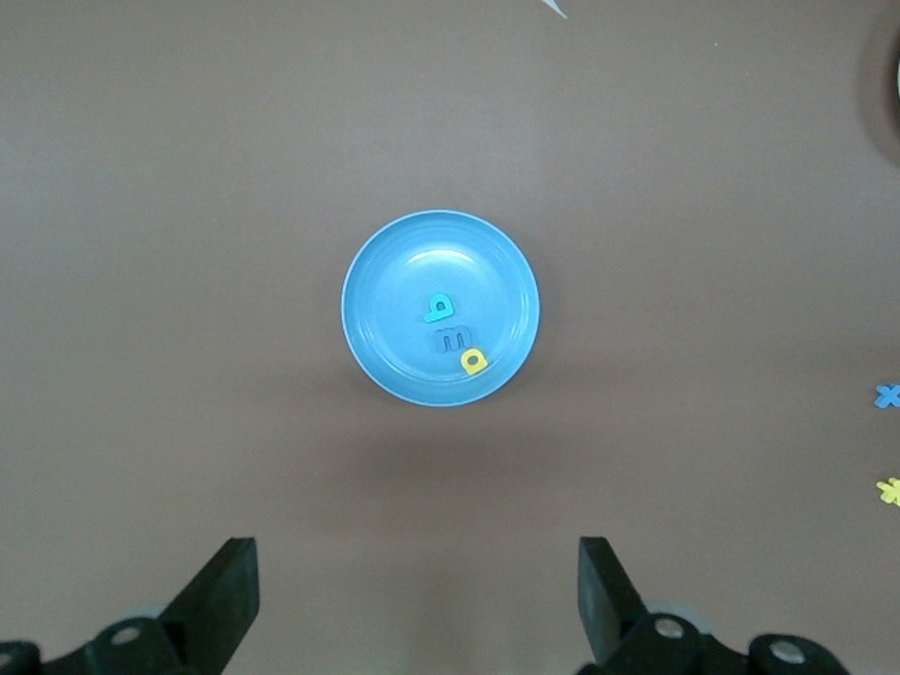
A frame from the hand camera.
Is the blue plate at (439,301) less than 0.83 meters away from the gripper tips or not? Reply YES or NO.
YES
